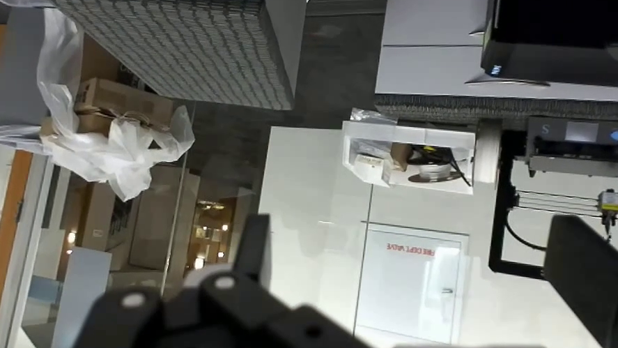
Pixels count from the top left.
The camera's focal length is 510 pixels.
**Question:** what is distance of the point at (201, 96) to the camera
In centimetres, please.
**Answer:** Approximately 176.6 cm.

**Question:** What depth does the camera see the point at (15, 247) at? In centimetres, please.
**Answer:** Somewhere near 283.7 cm.

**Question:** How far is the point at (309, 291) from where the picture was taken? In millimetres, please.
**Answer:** It's about 3966 mm away.

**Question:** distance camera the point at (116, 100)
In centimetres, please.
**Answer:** 211.9 cm, roughly.

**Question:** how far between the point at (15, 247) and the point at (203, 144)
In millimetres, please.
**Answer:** About 1829 mm.

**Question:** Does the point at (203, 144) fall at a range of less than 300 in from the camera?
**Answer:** yes

